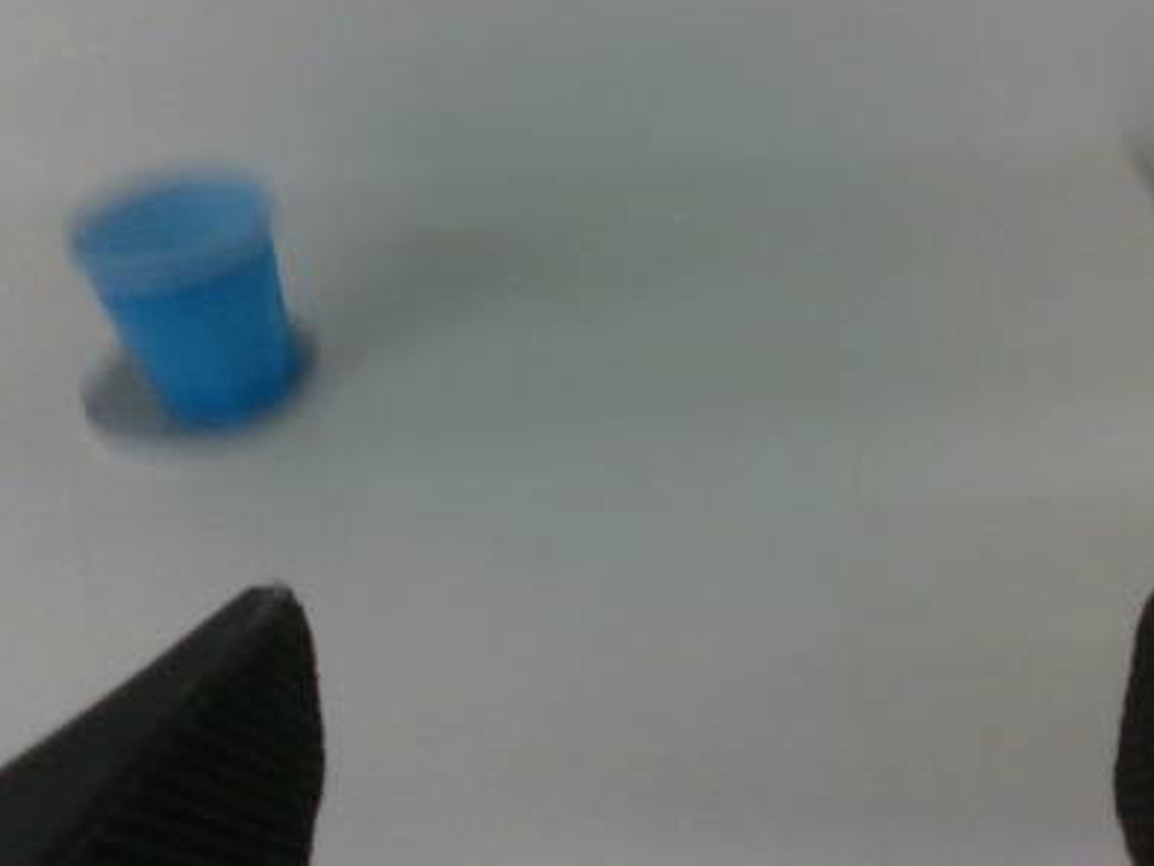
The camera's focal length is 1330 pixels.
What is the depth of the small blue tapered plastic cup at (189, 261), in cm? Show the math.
Real size ≈ 9.5 cm
Edges: (149, 181), (263, 410)
Size in pixels = √((263 - 149)² + (410 - 181)²) = 256 px
Distance = focal length × real size / size in pixels = 1330 × 9.5 / 256 = 49.4 cm
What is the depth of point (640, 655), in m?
0.398
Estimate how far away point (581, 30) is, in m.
0.602
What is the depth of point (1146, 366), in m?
0.494
